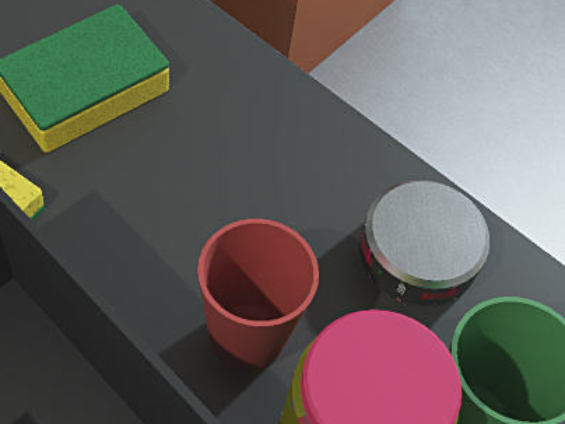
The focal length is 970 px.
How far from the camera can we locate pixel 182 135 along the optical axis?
28.58 inches

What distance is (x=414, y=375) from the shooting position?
493 millimetres

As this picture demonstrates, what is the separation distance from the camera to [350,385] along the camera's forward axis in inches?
19.16

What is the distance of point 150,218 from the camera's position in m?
0.686

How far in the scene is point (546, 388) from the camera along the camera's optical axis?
58.7cm

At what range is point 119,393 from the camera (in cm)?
60.8

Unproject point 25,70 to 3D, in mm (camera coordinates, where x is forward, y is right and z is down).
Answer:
(700, -187, -103)

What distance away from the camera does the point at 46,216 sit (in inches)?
26.69

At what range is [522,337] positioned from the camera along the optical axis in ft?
1.926

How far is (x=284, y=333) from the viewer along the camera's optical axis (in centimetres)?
57.6
